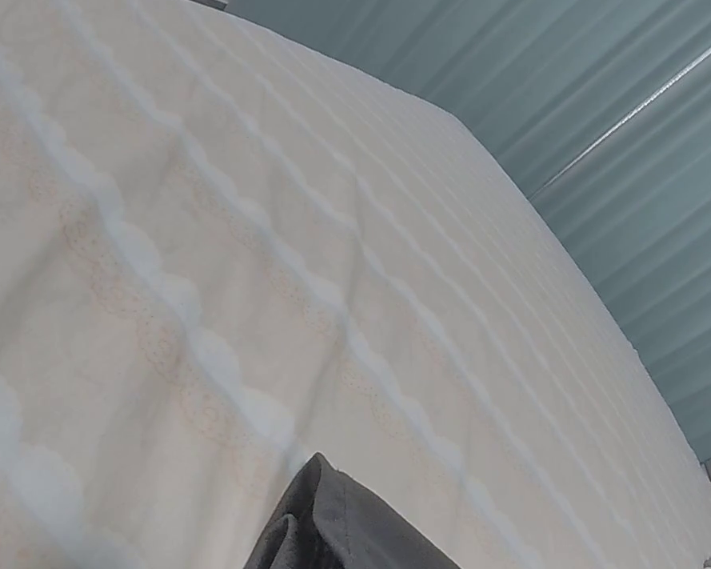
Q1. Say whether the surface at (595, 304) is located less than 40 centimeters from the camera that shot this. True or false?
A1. false

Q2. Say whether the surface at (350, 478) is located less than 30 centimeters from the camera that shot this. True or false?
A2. true

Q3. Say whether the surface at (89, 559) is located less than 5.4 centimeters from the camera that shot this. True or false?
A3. false

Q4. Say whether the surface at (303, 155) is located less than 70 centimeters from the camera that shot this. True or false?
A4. true

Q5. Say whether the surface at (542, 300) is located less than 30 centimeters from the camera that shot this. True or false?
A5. false

